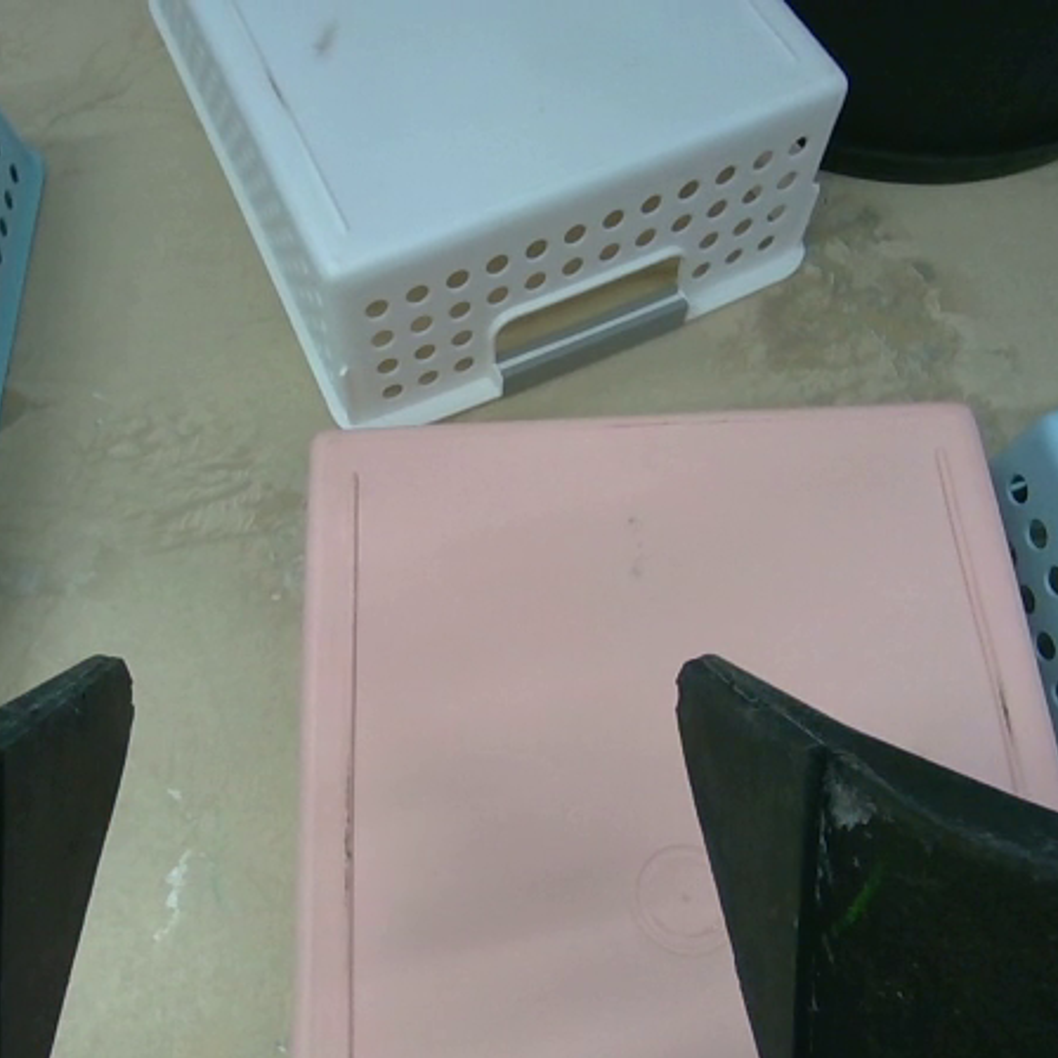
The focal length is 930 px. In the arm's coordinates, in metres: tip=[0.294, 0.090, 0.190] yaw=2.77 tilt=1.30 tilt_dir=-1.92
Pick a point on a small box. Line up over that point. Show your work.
Small box: pixel (518, 967)
Where the gripper would land: (443, 785)
Error right in the image: about 0.017 m
Error up in the image: about -0.043 m
Image right, in the arm's axes = (cos(yaw), sin(yaw)) = (cos(2.77), sin(2.77)) = (-0.932, 0.363)
Image up, in the arm's axes = (-sin(yaw), cos(yaw)) = (-0.363, -0.932)
Move = error right * image right + error up * image up = 0.017 * (-0.932, 0.363) + (-0.043) * (-0.363, -0.932) = (0.000, 0.046) m
Target = tip + move = (0.294, 0.090) + (0.000, 0.046) = (0.294, 0.136) m
Distance to move = sqrt(0.000^2 + 0.046^2) = 0.046 m
Already lined up (within 0.02 m)? 0.046 >= 0.02, so no
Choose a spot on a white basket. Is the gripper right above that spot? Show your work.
White basket: pixel (449, 171)
Where the gripper would land: (443, 785)
Error right in the image: about 0.007 m
Error up in the image: about 0.199 m
Image right, in the arm's axes = (cos(yaw), sin(yaw)) = (cos(2.77), sin(2.77)) = (-0.932, 0.363)
Image up, in the arm's axes = (-sin(yaw), cos(yaw)) = (-0.363, -0.932)
Move = error right * image right + error up * image up = 0.007 * (-0.932, 0.363) + 0.199 * (-0.363, -0.932) = (-0.079, -0.183) m
Target = tip + move = (0.294, 0.090) + (-0.079, -0.183) = (0.215, -0.093) m
Distance to move = sqrt((-0.079)^2 + (-0.183)^2) = 0.199 m
Lined up (within 0.02 m)? 0.199 >= 0.02, so no
